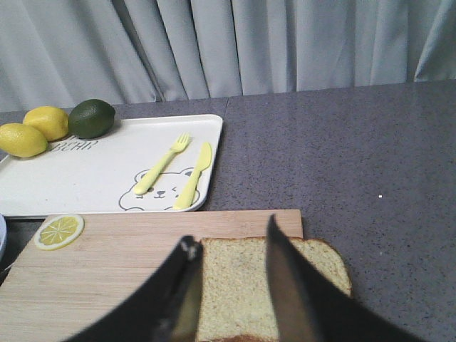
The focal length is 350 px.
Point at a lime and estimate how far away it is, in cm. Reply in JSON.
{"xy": [90, 120], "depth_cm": 62.2}
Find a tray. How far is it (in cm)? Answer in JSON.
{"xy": [81, 176], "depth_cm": 55.6}
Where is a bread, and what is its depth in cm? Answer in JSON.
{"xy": [236, 313], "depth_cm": 30.1}
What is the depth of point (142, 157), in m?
0.58
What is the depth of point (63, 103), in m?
0.80
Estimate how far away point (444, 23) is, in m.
0.61
